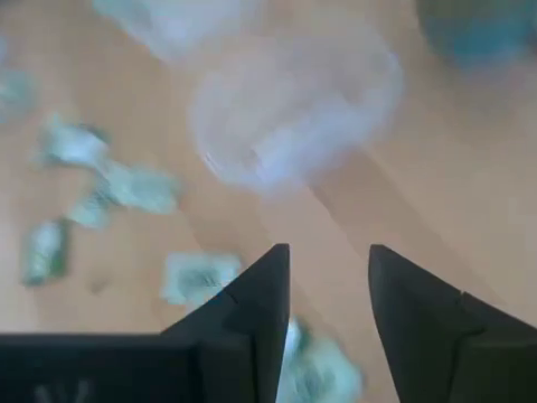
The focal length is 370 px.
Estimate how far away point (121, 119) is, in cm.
33.0
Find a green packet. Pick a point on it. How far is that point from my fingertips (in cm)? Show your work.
Where the fingertips would meet: pixel (329, 262), depth ≈ 10.9 cm
Green packet: pixel (48, 236), depth ≈ 30.3 cm
Forward = object depth − fingertip depth = 30.3 − 10.9 = 19.4 cm
Right of the fingertips ≈ -21.6 cm
Down from the fingertips ≈ 1.2 cm
Straight-line distance = √(forward² + right² + down²) = √(19.4² + (-21.6)² + 1.2²) = 29.1 cm
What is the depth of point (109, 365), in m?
0.035
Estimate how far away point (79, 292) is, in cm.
27.6
